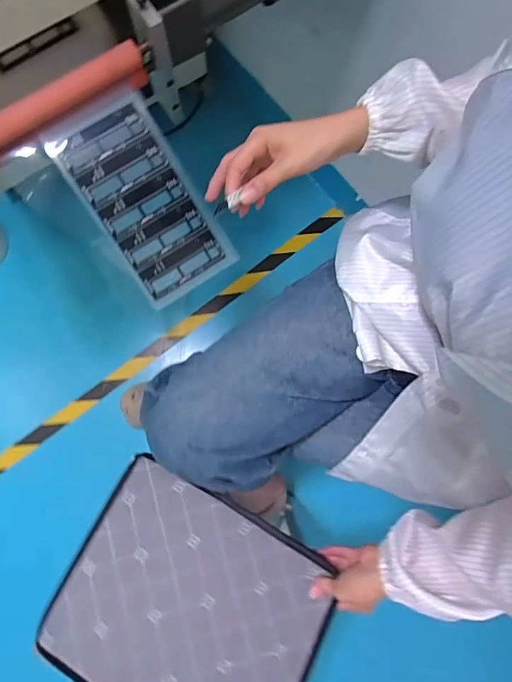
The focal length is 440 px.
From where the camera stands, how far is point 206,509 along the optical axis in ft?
2.098

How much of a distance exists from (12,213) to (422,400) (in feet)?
3.291

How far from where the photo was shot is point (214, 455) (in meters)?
0.489

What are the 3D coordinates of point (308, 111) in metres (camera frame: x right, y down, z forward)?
(0.109, -0.474, 0.843)

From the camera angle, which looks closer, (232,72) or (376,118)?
(376,118)

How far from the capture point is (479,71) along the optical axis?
378mm

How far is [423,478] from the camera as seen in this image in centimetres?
53.7

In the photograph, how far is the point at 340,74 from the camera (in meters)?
0.737

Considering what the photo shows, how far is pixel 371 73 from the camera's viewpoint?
727mm

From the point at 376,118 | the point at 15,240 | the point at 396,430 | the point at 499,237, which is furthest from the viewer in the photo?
the point at 15,240

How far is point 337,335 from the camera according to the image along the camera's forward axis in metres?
0.508

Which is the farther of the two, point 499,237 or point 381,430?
point 381,430

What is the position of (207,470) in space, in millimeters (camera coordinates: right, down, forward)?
(-52, 134, 494)

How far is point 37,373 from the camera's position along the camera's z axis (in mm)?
1044

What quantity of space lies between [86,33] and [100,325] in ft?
2.441

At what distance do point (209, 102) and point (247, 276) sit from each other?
47.7cm

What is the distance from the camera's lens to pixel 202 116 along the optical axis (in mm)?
1102

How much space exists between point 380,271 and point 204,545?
431mm

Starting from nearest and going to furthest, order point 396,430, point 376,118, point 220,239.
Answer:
point 376,118 < point 220,239 < point 396,430

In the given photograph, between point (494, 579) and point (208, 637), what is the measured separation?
0.364m

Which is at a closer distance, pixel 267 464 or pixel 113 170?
pixel 113 170

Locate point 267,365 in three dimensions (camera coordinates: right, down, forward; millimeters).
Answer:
(12, 23, 499)

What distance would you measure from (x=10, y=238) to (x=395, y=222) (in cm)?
91.6
